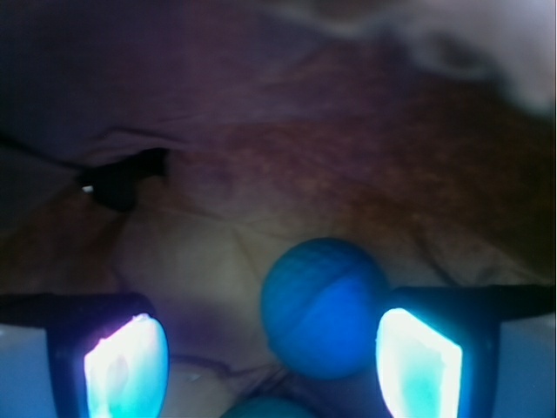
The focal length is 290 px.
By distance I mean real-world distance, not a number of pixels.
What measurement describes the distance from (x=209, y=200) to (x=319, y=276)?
0.054 meters

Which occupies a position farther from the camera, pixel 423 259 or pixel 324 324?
pixel 423 259

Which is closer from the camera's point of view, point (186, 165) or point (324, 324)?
point (324, 324)

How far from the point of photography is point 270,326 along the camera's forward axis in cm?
8.0

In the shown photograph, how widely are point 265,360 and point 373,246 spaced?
5.8 cm

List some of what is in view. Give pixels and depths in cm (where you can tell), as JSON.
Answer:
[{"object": "teal-green ball", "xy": [270, 407]}, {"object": "blue ball", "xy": [324, 306], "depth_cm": 7.4}]

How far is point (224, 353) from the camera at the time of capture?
10.1cm

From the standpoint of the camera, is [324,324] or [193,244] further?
[193,244]

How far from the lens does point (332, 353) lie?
0.074m

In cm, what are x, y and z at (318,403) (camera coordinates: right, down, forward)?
(1.8, 6.4, 9.3)

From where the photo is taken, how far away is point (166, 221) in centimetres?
11.3

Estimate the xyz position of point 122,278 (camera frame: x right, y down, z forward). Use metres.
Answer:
(-0.055, 0.025, 0.109)

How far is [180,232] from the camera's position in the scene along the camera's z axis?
11.3 cm

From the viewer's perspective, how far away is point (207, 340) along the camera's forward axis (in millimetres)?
102

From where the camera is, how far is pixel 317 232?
0.111 metres

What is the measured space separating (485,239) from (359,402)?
2.68 inches

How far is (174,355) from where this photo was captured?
0.101 metres
